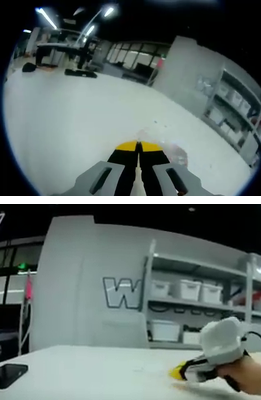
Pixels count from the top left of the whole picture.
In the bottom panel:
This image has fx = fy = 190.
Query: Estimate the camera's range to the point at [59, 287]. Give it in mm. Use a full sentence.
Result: From the lens, the point at [59, 287] is about 3139 millimetres away.
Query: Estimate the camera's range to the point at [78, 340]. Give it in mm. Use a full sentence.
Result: From the lens, the point at [78, 340] is about 3066 millimetres away.
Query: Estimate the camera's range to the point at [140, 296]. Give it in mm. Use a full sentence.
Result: From the lens, the point at [140, 296] is about 3382 millimetres away.
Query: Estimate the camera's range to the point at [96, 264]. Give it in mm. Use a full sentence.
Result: From the lens, the point at [96, 264] is about 3344 millimetres away.
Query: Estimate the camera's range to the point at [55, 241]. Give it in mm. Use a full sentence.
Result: From the lens, the point at [55, 241] is about 3223 millimetres away.
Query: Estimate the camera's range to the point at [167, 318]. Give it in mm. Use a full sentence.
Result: From the lens, the point at [167, 318] is about 3289 millimetres away.
